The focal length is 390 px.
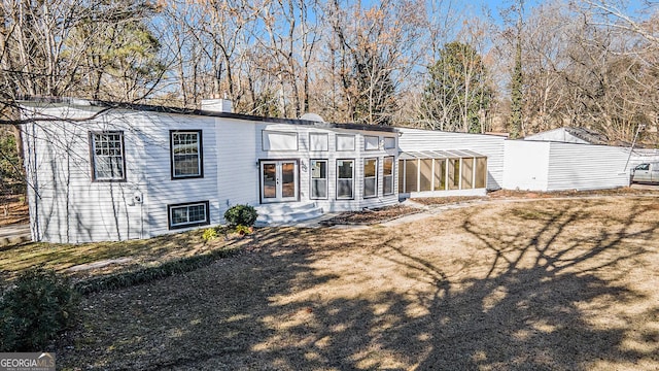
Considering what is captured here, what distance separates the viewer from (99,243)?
1223 centimetres

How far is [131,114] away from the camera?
12.1 meters

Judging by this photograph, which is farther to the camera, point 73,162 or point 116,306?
point 73,162

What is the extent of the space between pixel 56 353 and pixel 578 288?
9.25 metres

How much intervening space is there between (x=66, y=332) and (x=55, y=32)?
13074mm

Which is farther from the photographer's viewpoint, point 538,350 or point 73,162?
point 73,162

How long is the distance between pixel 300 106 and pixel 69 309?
24.7m

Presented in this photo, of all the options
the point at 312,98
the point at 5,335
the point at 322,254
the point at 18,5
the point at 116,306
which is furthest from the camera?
the point at 312,98

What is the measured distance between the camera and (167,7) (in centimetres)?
2130

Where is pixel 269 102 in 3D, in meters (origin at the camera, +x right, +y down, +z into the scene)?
(-3.86, -5.31, 25.27)

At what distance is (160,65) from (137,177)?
28.4 feet

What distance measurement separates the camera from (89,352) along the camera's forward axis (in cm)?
568

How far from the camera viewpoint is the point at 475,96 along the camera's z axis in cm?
3266

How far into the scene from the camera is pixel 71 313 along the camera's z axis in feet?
20.6

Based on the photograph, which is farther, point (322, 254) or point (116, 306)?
point (322, 254)

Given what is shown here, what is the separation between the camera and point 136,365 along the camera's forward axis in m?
5.41

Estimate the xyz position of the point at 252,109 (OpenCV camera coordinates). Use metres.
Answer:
(-5.04, -4.97, 25.92)

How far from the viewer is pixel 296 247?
11742mm

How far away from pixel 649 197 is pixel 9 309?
23699mm

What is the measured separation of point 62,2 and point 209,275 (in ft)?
39.0

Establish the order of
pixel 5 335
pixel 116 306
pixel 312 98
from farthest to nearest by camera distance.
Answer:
pixel 312 98 > pixel 116 306 > pixel 5 335

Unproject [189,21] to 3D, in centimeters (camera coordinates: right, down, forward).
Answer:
(-817, -962, 2311)

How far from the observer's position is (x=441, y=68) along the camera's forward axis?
31.7 m
